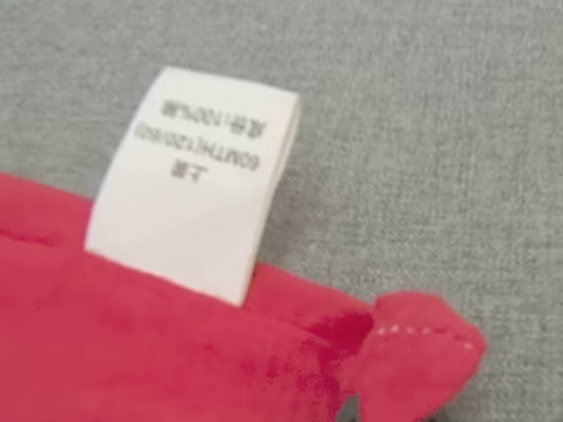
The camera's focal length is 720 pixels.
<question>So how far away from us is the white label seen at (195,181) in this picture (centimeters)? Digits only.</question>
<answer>11.0</answer>
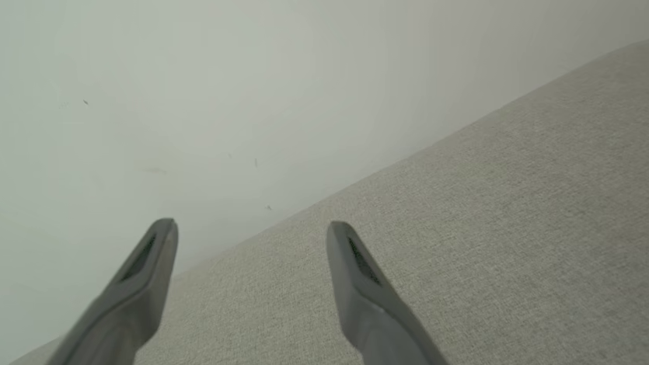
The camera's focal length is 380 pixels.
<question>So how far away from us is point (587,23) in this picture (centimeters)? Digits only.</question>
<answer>64.5</answer>
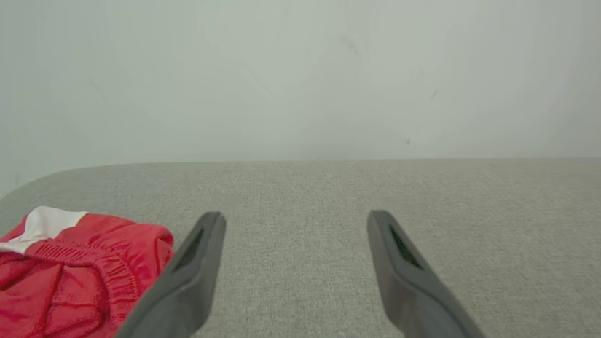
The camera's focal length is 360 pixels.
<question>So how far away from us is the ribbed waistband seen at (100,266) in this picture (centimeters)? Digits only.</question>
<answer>20.6</answer>
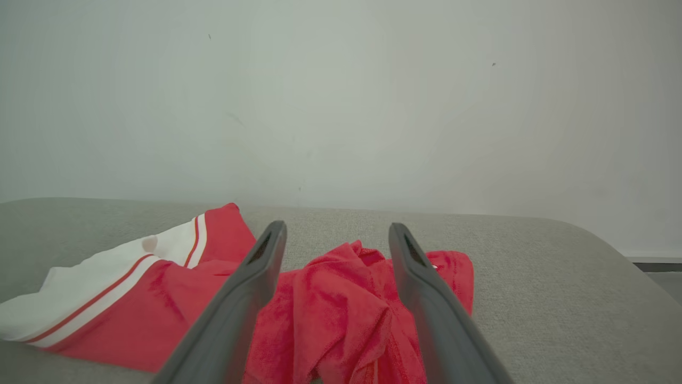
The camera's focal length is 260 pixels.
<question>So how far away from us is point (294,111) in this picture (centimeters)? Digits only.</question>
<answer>57.0</answer>
